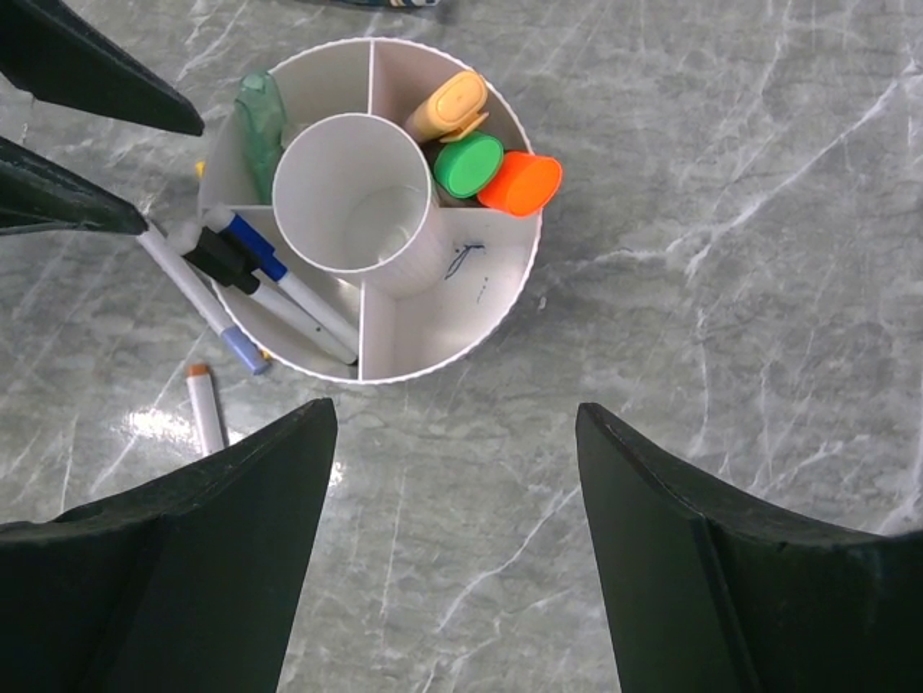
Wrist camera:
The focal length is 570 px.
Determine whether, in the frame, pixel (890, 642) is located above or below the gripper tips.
Below
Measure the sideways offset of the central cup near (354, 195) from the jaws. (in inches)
2.3 to the left
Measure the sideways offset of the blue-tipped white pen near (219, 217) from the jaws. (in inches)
4.1 to the left
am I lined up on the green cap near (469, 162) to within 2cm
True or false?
True
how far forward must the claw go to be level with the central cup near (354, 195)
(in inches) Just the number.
6.5
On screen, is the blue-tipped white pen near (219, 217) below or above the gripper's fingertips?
Above
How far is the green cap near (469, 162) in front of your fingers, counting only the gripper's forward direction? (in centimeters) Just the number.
10.4
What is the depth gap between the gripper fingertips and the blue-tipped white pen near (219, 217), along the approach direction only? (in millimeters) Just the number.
114
